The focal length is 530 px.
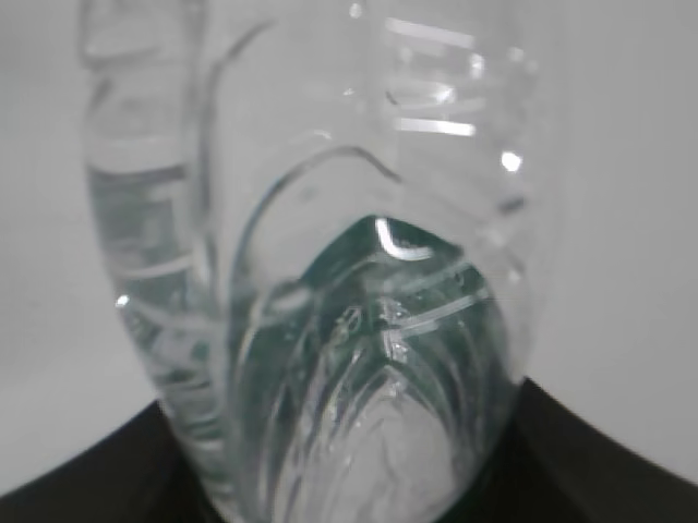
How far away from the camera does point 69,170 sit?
28.1cm

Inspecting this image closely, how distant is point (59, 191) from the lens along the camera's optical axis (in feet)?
0.907

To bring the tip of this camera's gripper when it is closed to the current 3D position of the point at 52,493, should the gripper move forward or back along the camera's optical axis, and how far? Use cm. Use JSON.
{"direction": "back", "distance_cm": 5.8}

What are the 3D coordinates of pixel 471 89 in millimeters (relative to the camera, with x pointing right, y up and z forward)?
(78, 99, 350)

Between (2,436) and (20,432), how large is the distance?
1.1cm

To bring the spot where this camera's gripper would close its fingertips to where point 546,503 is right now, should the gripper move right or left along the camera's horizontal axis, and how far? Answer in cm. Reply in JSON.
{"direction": "right", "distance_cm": 2.6}

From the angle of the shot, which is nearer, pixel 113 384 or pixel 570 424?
pixel 570 424

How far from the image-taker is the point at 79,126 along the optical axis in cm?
29.1

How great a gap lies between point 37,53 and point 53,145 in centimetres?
4.3

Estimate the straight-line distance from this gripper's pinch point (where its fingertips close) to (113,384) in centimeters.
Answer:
27.2

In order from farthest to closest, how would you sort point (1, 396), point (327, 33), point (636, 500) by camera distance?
point (327, 33) → point (1, 396) → point (636, 500)

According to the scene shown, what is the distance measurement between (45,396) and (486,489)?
10.57 inches

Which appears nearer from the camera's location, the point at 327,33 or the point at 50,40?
the point at 50,40

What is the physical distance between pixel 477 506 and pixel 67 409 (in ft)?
0.906

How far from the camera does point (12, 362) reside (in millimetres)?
262

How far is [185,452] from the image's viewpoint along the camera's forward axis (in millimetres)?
78

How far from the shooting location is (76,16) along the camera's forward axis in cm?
27.4

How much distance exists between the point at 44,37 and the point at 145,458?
25.2 centimetres

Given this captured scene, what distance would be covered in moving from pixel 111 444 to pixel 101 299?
0.268 metres

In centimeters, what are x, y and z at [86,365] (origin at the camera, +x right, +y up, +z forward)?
(-15.4, -7.2, 31.3)

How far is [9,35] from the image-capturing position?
0.238 meters

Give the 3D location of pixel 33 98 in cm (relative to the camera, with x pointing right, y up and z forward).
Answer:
(-15.0, 6.8, 25.4)

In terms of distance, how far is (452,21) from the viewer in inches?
13.34

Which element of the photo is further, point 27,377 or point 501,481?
point 27,377

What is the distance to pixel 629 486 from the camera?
65mm

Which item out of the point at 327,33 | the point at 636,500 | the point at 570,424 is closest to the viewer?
the point at 636,500

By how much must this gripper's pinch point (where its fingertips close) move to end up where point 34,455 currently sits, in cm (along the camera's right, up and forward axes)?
(-16.5, -8.7, 16.2)
